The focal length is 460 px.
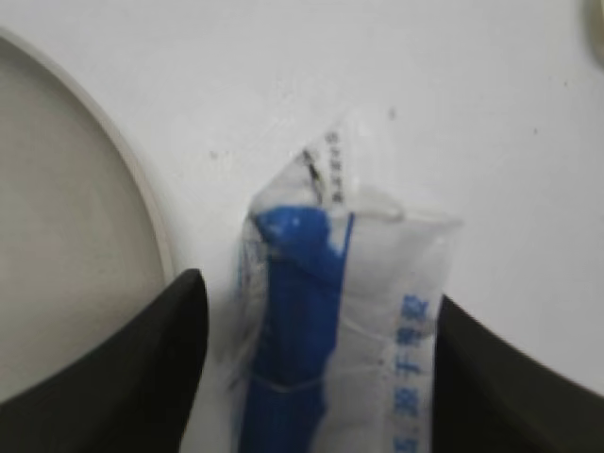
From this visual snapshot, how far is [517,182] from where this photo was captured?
0.572 feet

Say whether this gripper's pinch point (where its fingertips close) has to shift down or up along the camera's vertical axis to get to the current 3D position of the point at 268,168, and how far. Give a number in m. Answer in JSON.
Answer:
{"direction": "up", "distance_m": 0.041}

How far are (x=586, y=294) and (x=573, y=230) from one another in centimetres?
2.4

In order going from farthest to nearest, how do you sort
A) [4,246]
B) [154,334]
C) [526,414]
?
[4,246] > [154,334] > [526,414]

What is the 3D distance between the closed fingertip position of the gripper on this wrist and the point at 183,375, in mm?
34

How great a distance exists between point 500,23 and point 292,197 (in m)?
0.11

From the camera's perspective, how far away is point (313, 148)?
0.17 m

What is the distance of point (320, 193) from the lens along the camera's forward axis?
0.567 feet

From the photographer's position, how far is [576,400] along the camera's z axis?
0.07 m

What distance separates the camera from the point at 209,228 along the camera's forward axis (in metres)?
0.17

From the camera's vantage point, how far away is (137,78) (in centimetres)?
17.6

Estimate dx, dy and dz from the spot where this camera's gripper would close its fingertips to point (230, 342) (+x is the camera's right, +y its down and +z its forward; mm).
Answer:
(-25, 22, 44)

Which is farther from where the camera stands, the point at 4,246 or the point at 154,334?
the point at 4,246

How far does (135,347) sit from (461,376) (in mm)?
56

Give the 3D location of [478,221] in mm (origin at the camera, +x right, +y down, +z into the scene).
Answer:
(64, 4, 172)

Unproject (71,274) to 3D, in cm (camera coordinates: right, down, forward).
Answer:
(-8.1, 2.3, 16.3)

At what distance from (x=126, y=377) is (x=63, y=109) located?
0.13 metres

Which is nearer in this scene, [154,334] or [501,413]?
[501,413]

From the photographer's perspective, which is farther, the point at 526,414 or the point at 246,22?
the point at 246,22

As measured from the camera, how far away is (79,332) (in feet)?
0.53

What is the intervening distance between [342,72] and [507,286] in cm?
10.1

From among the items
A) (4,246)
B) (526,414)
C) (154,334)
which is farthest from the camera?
(4,246)

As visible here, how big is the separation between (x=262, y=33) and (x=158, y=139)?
57mm

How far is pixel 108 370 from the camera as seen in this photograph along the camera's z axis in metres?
0.07

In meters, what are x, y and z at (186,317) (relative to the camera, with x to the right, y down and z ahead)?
(-0.025, 0.023, 0.100)

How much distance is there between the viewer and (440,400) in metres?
0.09

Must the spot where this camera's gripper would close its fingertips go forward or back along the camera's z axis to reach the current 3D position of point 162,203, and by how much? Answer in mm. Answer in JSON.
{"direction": "forward", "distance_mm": 48}
